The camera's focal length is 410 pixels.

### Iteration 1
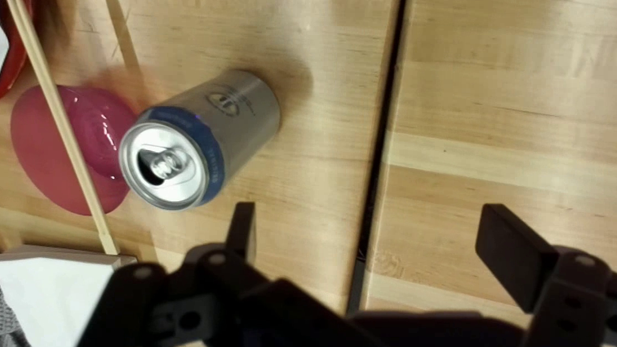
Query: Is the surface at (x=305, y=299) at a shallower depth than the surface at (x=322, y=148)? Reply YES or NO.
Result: YES

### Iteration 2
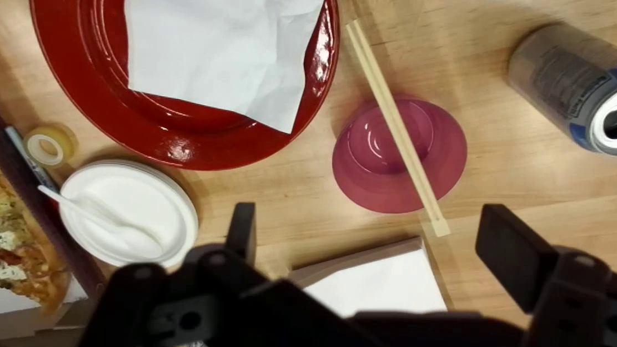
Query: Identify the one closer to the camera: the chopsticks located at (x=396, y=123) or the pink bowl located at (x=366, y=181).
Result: The nearer one is the chopsticks.

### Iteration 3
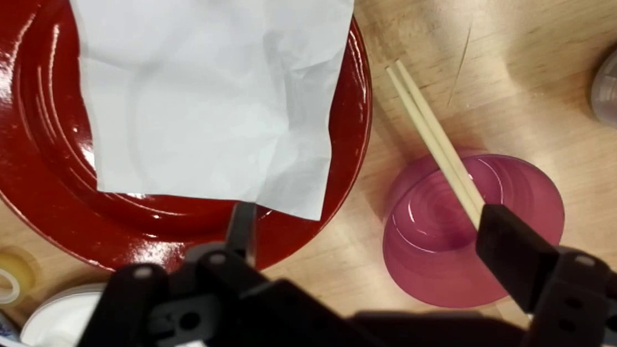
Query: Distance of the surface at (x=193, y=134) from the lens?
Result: Around 27.4 cm.
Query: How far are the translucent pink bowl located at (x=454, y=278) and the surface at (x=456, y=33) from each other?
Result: Straight line: 17.6 cm.
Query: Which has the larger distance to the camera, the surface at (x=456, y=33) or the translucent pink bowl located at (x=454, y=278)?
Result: That would be the translucent pink bowl located at (x=454, y=278).

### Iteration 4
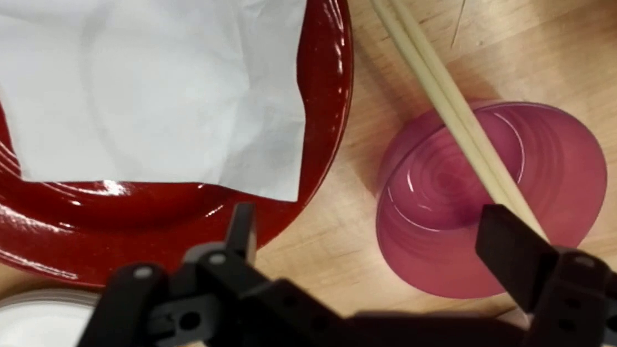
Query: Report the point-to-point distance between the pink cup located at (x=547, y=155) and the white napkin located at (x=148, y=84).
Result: About 22.5 cm, straight-line.
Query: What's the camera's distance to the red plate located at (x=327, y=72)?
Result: Roughly 19.9 cm from the viewpoint.
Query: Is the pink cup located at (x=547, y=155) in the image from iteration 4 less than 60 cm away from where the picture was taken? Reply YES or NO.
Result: YES
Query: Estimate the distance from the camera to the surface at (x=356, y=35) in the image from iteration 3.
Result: I'd estimate 23.7 cm.
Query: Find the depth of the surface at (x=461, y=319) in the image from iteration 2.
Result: 9.6 cm or so.
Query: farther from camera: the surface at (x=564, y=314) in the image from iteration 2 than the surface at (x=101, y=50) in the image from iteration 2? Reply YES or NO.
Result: NO
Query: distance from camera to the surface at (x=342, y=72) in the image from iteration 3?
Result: Roughly 24.8 cm from the viewpoint.
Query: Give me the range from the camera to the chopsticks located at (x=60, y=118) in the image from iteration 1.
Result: Approximately 31.6 cm.
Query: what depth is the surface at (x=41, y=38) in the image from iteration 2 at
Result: 33.8 cm, roughly.
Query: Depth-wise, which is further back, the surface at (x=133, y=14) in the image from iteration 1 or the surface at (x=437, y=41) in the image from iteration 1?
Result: the surface at (x=133, y=14) in the image from iteration 1
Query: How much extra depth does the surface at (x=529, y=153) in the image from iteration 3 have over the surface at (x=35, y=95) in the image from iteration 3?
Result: 4.5 cm, approximately.
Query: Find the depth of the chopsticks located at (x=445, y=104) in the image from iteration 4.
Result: Somewhere near 18.0 cm.
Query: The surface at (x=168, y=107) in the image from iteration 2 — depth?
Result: About 39.4 cm.
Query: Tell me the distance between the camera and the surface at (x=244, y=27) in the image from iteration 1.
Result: The surface at (x=244, y=27) in the image from iteration 1 sits about 30.4 cm away.
